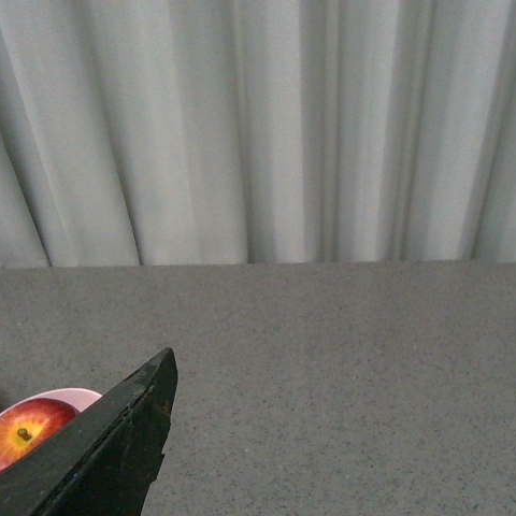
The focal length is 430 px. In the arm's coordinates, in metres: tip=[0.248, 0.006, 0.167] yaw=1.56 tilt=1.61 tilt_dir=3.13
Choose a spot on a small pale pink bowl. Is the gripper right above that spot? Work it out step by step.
Small pale pink bowl: at (82, 398)
Going straight down, the gripper lands: below the picture
Gap right in the picture ≈ -0.228 m
Gap up in the picture ≈ 0.222 m
Picture right, in the arm's axes = (cos(yaw), sin(yaw)) = (cos(1.56), sin(1.56)) = (0.011, 1.000)
Picture up, in the arm's axes = (-sin(yaw), cos(yaw)) = (-1.000, 0.011)
Move = gap right × picture right + gap up × picture up = -0.228 × (0.011, 1.000) + 0.222 × (-1.000, 0.011) = (-0.225, -0.226) m
New position = tip + move = (0.248, 0.006) + (-0.225, -0.226) = (0.023, -0.220) m
Distance to move = √((-0.225)² + (-0.226)²) = 0.319 m
Lined up (within 0.02 m)? 0.319 ≥ 0.02, so no
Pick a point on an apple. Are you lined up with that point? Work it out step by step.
Apple: at (24, 427)
Going straight down, the gripper lands: below the picture
Gap right in the picture ≈ -0.242 m
Gap up in the picture ≈ 0.163 m
Picture right, in the arm's axes = (cos(yaw), sin(yaw)) = (cos(1.56), sin(1.56)) = (0.011, 1.000)
Picture up, in the arm's axes = (-sin(yaw), cos(yaw)) = (-1.000, 0.011)
Move = gap right × picture right + gap up × picture up = -0.242 × (0.011, 1.000) + 0.163 × (-1.000, 0.011) = (-0.166, -0.240) m
New position = tip + move = (0.248, 0.006) + (-0.166, -0.240) = (0.082, -0.234) m
Distance to move = √((-0.166)² + (-0.240)²) = 0.292 m
Lined up (within 0.02 m)? 0.292 ≥ 0.02, so no
